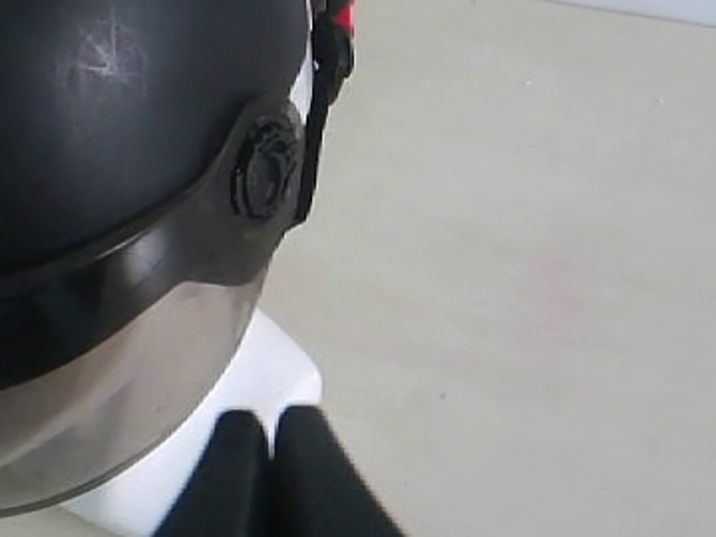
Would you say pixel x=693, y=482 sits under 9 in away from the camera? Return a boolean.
false
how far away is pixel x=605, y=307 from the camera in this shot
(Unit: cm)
60.4 cm
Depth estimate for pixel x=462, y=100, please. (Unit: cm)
71.3 cm
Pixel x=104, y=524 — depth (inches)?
19.7 in
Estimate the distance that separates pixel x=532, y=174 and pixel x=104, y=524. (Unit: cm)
35.4 cm
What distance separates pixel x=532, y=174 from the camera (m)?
0.667 m
